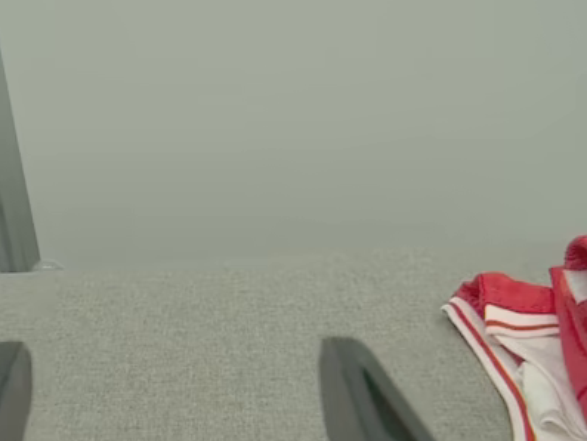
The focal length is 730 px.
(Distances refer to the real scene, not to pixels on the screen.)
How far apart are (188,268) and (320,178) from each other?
0.33 m

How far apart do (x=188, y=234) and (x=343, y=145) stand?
18.5cm

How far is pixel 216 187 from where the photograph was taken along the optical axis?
0.78m

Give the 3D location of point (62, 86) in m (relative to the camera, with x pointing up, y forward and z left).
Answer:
(0.134, 0.717, 0.228)

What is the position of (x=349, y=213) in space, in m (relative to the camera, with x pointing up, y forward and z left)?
(0.005, 0.805, -0.057)

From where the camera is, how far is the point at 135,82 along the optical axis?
723mm

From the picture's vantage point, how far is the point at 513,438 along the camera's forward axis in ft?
1.03

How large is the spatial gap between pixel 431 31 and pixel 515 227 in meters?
0.23

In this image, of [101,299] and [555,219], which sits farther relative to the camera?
[555,219]

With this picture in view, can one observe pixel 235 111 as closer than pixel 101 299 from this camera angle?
No

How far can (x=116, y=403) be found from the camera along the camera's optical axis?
32.9 cm

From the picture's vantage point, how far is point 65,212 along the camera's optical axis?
2.523 feet

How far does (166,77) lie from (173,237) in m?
0.17

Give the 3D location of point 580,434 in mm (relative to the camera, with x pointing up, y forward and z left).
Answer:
(-86, 309, -113)

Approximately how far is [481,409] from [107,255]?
538 mm

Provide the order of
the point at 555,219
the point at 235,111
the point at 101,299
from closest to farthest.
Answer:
the point at 101,299 < the point at 235,111 < the point at 555,219

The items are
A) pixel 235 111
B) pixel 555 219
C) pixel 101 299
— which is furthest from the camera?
pixel 555 219

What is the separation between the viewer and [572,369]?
0.34m

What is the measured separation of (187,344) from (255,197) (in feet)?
1.36

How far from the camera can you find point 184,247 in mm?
797

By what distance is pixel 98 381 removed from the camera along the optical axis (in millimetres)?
347

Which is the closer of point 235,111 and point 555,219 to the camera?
point 235,111

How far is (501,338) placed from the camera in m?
0.37
